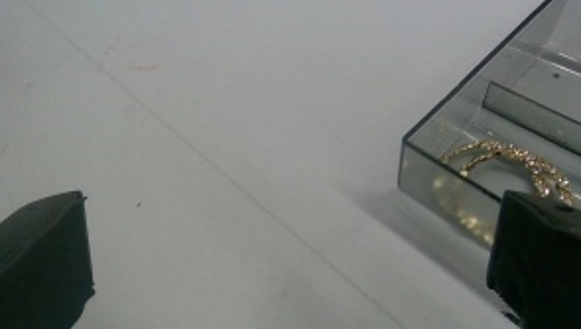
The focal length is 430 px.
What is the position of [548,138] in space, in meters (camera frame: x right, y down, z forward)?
(0.109, -0.011, 0.194)

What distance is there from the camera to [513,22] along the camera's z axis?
0.819ft

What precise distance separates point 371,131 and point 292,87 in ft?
0.17

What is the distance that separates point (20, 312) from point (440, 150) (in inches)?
7.15

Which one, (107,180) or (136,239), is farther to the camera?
(107,180)

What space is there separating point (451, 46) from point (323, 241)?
0.14m

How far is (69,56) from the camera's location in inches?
11.27

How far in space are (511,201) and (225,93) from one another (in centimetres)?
18.3

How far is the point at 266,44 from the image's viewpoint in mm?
266

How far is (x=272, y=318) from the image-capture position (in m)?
0.17

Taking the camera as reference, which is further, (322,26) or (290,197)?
(322,26)

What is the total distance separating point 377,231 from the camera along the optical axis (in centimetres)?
18.9

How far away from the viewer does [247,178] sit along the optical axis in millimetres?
212

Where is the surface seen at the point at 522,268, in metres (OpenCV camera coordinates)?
(0.045, 0.021, 0.087)

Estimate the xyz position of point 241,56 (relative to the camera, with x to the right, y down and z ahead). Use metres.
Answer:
(-0.031, -0.066, 0.263)

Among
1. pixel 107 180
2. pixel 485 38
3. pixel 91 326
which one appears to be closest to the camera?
pixel 91 326

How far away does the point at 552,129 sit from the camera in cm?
19.0

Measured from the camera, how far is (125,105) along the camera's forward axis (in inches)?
9.93

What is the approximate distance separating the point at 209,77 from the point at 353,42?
0.284 ft

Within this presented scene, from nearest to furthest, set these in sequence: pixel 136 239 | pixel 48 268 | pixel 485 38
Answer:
1. pixel 48 268
2. pixel 136 239
3. pixel 485 38

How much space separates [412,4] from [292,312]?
7.72 inches

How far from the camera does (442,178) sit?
0.16 metres

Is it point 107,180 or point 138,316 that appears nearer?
point 138,316
